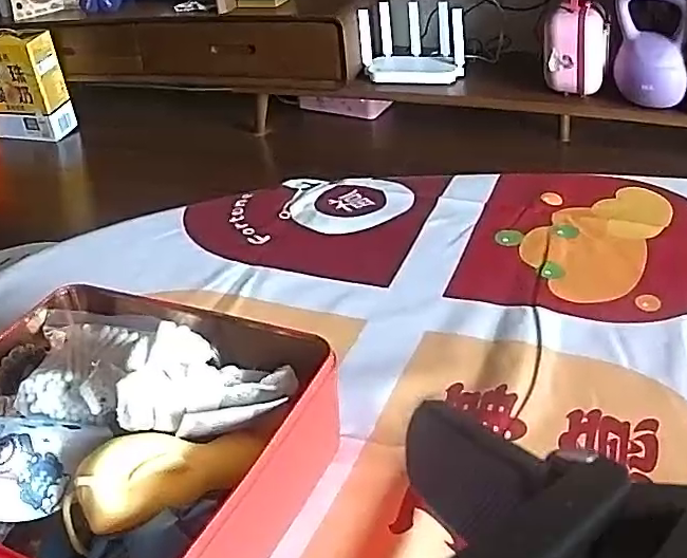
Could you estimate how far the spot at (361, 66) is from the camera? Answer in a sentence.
The z-distance from the camera to the spot at (361, 66) is 77.0 inches.
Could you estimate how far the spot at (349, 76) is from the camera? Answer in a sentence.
The z-distance from the camera to the spot at (349, 76) is 75.9 inches.
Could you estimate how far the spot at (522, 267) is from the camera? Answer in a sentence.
The z-distance from the camera to the spot at (522, 267) is 22.3 inches.
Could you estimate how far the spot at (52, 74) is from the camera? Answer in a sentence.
The z-distance from the camera to the spot at (52, 74) is 82.3 inches.
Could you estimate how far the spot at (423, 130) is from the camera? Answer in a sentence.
The z-distance from the camera to the spot at (423, 130) is 80.8 inches.
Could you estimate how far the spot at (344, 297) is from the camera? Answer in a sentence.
The z-distance from the camera to the spot at (344, 297) is 21.7 inches.
